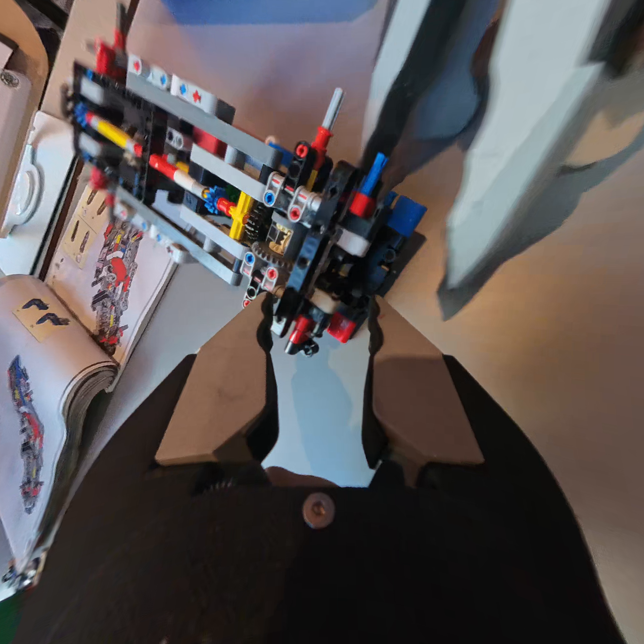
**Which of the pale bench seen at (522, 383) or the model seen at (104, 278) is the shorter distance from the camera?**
The pale bench is closest.

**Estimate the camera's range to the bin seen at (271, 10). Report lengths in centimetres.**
22.7 centimetres from the camera.

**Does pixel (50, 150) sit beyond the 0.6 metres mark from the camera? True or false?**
false

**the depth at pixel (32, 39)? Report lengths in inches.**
It's 10.6 inches away.

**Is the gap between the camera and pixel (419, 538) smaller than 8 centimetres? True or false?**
true

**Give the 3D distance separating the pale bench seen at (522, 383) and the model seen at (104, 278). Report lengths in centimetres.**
My estimate is 36.6 centimetres.

